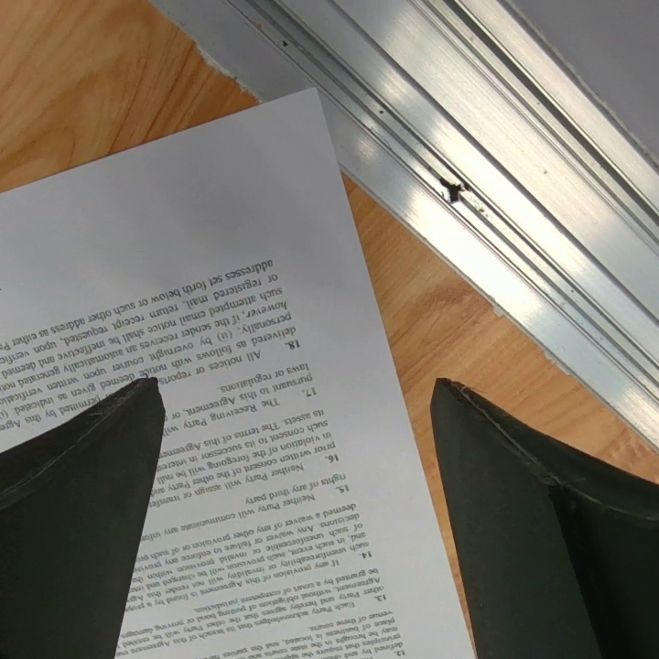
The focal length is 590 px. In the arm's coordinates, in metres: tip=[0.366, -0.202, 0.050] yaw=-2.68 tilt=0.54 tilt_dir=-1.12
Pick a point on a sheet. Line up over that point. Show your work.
Sheet: at (164, 264)
Where the gripper would land: (295, 347)
Offset right in the picture ~ -0.037 m
Offset up in the picture ~ 0.027 m
Picture right, in the arm's axes = (cos(yaw), sin(yaw)) = (cos(-2.68), sin(-2.68)) = (-0.895, -0.445)
Picture up, in the arm's axes = (-sin(yaw), cos(yaw)) = (0.445, -0.895)
Move = offset right * picture right + offset up * picture up = -0.037 * (-0.895, -0.445) + 0.027 * (0.445, -0.895) = (0.045, -0.008) m
Target = tip + move = (0.366, -0.202) + (0.045, -0.008) = (0.411, -0.210) m
Distance to move = sqrt(0.045**2 + (-0.008)**2) = 0.046 m
Lined up before the move (within 0.02 m)? 0.046 >= 0.02, so no
